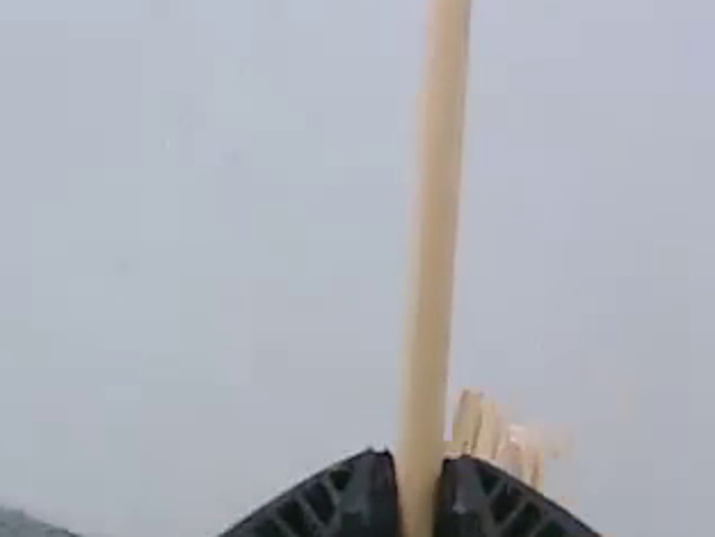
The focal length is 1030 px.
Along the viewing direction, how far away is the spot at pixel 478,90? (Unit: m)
Roughly 0.415 meters.
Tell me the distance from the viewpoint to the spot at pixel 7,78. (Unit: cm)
Roughly 46.5 centimeters.
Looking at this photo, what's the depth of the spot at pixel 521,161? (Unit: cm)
Roughly 41.7 centimeters.
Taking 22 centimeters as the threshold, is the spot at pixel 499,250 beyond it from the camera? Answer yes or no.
Yes.
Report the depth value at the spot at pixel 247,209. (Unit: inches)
Roughly 17.8 inches.
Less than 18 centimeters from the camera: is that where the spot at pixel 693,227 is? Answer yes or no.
No.
